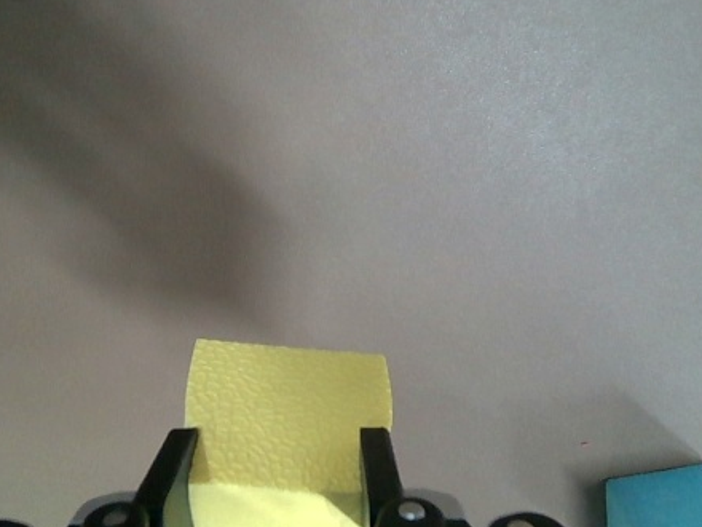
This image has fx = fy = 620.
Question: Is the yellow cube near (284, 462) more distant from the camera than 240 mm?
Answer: no

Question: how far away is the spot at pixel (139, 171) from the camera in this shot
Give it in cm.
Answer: 27.2 cm

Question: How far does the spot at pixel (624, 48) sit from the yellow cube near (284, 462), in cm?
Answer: 21.9 cm

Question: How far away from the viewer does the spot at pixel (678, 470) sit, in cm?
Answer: 35.5 cm

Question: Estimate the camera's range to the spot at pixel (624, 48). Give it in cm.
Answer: 26.0 cm

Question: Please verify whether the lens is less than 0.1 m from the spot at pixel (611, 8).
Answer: no

